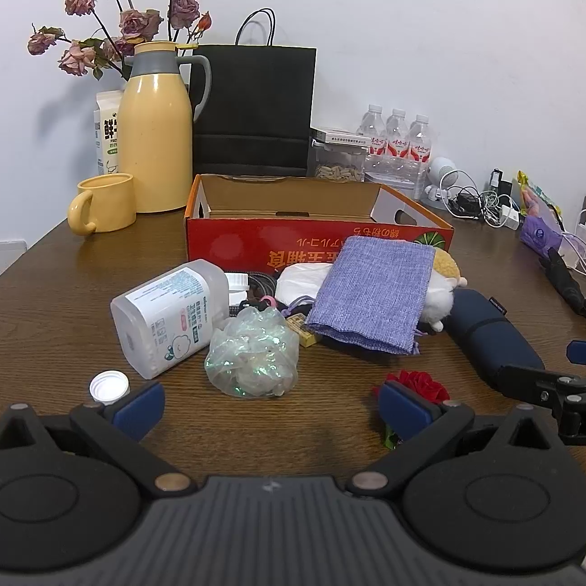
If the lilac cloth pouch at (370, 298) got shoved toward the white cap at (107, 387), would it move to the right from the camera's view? No.
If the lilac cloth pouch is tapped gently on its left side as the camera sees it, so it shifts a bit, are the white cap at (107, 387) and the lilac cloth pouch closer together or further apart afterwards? Further apart.
